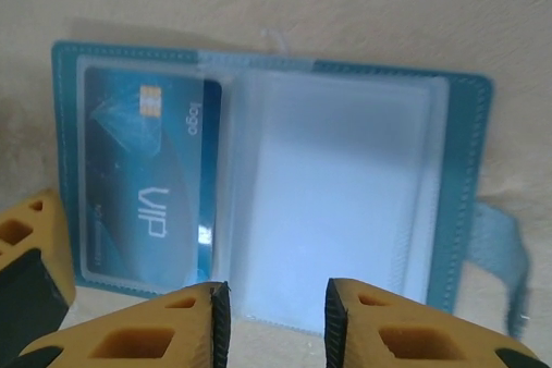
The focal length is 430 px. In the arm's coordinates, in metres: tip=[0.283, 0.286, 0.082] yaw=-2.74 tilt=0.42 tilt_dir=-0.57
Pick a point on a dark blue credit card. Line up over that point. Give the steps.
Dark blue credit card: pixel (148, 123)
Where the gripper would land: (321, 220)
Offset right in the image ~ -0.065 m
Offset up in the image ~ 0.033 m
Image right, in the arm's axes = (cos(yaw), sin(yaw)) = (cos(-2.74), sin(-2.74)) = (-0.920, -0.391)
Image up, in the arm's axes = (-sin(yaw), cos(yaw)) = (0.391, -0.920)
Move = offset right * image right + offset up * image up = -0.065 * (-0.920, -0.391) + 0.033 * (0.391, -0.920) = (0.073, -0.005) m
New position = tip + move = (0.283, 0.286) + (0.073, -0.005) = (0.356, 0.281) m
Distance to move = sqrt(0.073**2 + (-0.005)**2) = 0.073 m
Already lined up (within 0.02 m)? 0.073 >= 0.02, so no
